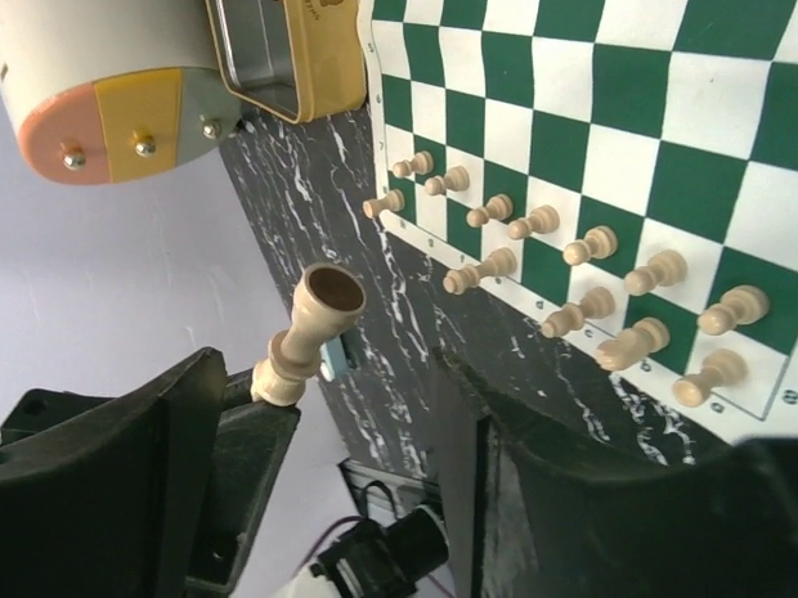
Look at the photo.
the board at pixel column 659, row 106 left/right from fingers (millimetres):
right: 139
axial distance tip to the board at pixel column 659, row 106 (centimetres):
13
